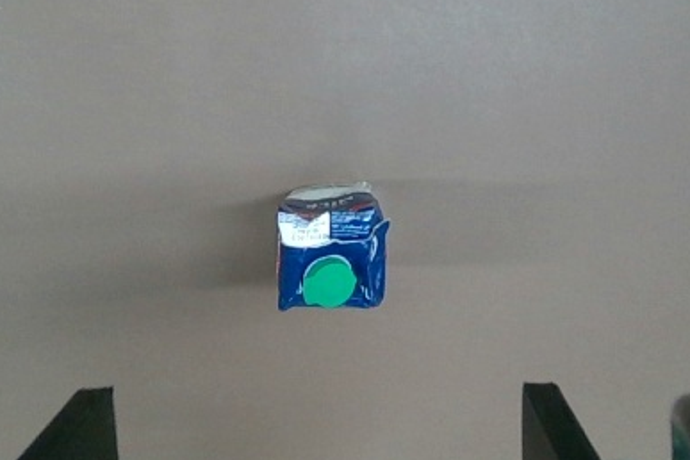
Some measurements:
Distance from the jaw tips to the dark blue milk carton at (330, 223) along the approach axis? 27.7 centimeters
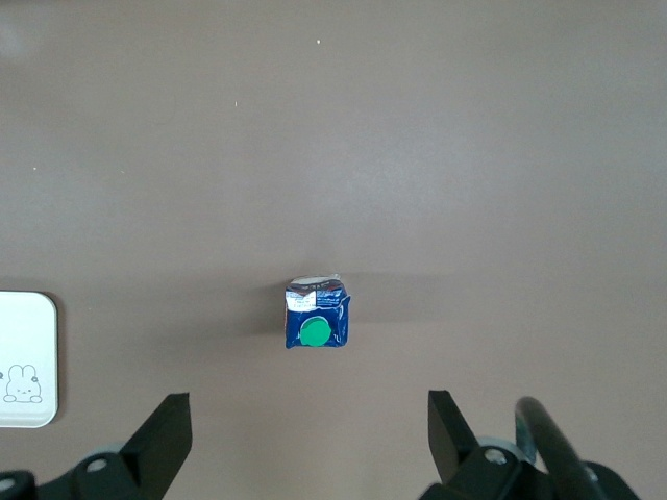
Distance from the jaw tips to the dark blue milk carton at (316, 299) along the approach axis? 27.9 centimeters
